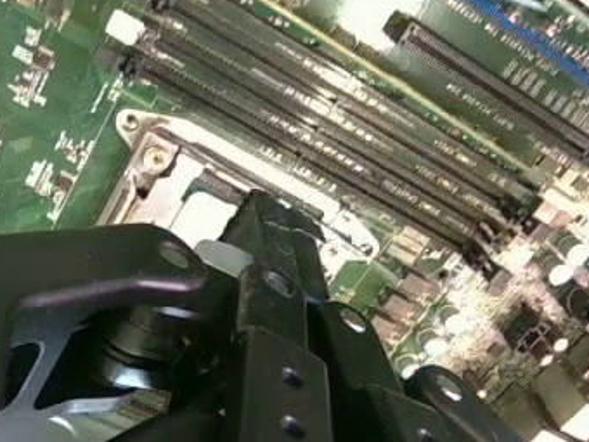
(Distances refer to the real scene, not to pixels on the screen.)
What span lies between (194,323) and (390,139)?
0.451 feet

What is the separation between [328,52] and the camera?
0.218 m

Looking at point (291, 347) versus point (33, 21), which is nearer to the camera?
point (291, 347)

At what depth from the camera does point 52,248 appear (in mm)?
93

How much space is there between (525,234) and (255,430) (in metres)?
0.179

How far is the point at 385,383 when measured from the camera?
0.356 ft

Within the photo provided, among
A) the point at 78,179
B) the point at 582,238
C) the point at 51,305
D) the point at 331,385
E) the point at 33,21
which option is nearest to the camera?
the point at 51,305

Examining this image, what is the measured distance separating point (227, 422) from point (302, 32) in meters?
0.156

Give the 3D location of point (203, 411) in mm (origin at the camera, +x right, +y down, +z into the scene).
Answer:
(-12, 25, 86)

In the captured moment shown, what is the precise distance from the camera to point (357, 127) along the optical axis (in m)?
0.229

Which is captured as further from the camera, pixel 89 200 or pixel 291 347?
pixel 89 200

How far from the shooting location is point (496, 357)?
0.279m

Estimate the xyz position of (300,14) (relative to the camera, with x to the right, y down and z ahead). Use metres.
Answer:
(0.001, -0.062, 0.214)

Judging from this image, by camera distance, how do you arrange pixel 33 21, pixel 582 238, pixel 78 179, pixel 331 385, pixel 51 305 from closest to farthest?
pixel 51 305, pixel 331 385, pixel 33 21, pixel 78 179, pixel 582 238

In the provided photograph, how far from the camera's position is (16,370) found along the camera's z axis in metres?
0.088

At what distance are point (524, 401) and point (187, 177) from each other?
16.1cm

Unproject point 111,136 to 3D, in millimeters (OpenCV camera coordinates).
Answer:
(-60, -28, 222)

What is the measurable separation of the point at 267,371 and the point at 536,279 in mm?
199

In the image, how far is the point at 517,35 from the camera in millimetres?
220

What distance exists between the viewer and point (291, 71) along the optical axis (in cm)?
21.8

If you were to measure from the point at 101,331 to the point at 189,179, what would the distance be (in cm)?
12.5

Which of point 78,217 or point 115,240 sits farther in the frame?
point 78,217

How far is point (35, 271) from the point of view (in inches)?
3.42
